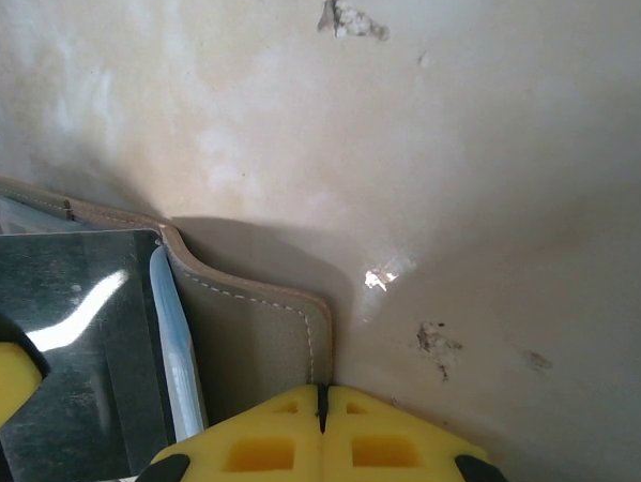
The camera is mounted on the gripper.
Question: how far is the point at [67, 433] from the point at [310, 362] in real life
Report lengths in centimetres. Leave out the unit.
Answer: 8.9

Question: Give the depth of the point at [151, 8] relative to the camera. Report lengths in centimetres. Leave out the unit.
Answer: 9.2

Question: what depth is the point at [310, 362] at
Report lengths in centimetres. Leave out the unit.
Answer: 8.9

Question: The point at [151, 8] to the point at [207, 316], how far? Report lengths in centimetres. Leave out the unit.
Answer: 7.1

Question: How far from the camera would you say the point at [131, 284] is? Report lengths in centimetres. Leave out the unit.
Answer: 11.2

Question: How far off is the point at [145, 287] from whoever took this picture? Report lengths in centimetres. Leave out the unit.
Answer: 11.2

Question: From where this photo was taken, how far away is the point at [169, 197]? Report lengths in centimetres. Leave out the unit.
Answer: 10.9

